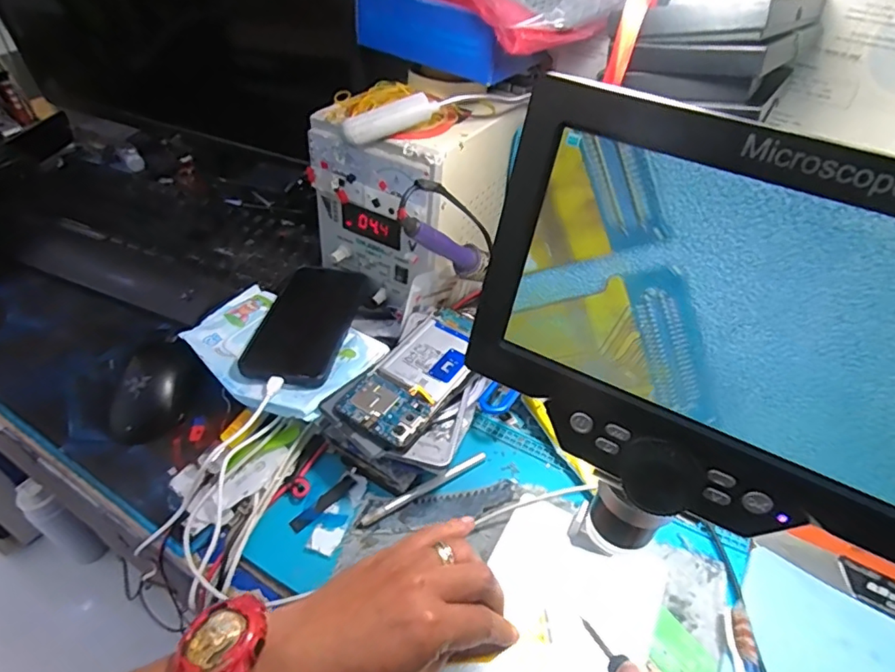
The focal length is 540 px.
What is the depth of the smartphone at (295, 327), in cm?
52.6
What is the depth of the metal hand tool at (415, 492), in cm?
45.0
